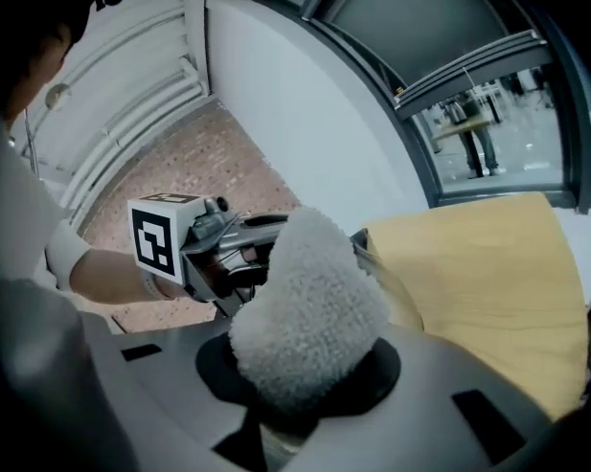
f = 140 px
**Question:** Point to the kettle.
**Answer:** There isn't a kettle in this view.

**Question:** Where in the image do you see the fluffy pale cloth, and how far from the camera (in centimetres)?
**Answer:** (304, 305), 5.5 centimetres

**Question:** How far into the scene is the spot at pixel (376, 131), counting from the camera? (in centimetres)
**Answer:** 53.0 centimetres.

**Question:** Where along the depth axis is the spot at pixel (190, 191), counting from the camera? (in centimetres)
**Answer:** 114.6 centimetres.

